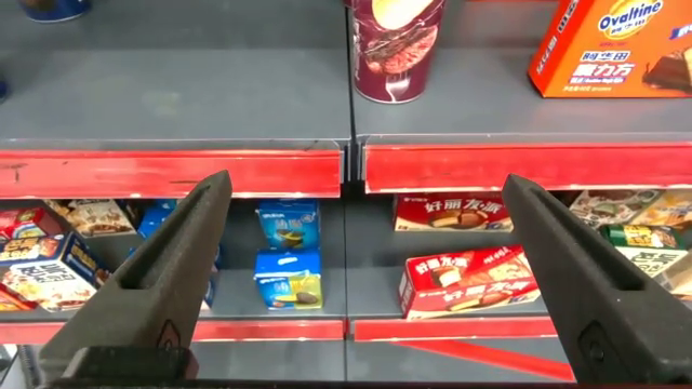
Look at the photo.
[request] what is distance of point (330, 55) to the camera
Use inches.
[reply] 14.2 in
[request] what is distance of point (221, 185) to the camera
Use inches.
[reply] 4.5 in
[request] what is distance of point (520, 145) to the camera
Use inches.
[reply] 10.6 in
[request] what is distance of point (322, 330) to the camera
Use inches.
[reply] 22.5 in
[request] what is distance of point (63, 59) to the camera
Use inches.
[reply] 14.2 in
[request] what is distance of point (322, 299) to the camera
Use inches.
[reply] 23.1 in
